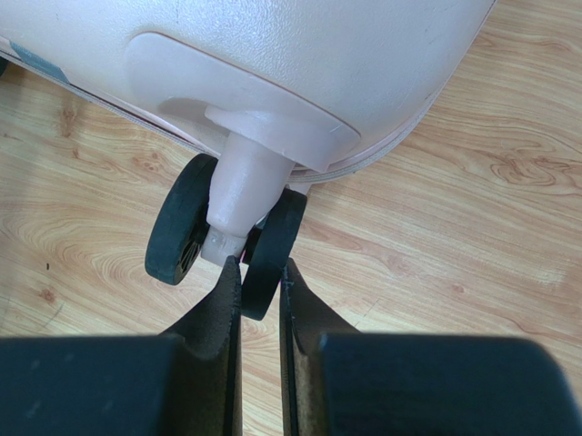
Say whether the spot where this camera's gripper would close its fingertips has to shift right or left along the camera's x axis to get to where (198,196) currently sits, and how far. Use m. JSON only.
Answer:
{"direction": "left", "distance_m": 0.023}

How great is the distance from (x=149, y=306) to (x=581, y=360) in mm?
357

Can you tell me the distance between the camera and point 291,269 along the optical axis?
12.7 cm

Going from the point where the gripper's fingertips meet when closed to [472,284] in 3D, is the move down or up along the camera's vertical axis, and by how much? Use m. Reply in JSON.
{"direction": "down", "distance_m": 0.036}

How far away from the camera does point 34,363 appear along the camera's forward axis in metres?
0.03

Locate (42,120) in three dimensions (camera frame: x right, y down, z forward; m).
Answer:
(-0.230, -0.090, 0.346)

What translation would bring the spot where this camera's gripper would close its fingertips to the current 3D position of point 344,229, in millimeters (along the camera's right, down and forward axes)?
(52, -8, 175)

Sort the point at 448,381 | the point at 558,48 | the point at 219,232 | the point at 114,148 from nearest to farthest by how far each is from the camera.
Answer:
1. the point at 448,381
2. the point at 219,232
3. the point at 558,48
4. the point at 114,148

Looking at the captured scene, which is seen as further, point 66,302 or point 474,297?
point 66,302

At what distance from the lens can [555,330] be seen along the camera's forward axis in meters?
0.31

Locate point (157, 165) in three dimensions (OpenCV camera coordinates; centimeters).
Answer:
(-11.7, -4.6, 33.7)

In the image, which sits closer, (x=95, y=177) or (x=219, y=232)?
(x=219, y=232)

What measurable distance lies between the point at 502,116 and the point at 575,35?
0.07 metres

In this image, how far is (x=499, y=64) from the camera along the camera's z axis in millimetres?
296

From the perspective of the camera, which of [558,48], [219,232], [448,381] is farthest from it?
[558,48]

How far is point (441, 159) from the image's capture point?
0.31m

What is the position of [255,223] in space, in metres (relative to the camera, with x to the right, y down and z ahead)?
(-0.012, 0.002, 0.132)

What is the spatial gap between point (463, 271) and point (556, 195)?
86 mm

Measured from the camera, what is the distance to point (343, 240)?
12.79 inches

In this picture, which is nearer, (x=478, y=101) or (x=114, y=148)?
(x=478, y=101)

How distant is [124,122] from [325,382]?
353 millimetres

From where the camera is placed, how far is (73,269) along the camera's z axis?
14.15 inches

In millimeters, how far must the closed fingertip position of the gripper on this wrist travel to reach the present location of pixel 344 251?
185

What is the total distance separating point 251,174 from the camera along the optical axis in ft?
0.39

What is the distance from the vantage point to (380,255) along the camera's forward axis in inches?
12.71

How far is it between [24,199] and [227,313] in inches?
14.26

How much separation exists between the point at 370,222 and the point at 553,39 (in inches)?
7.25
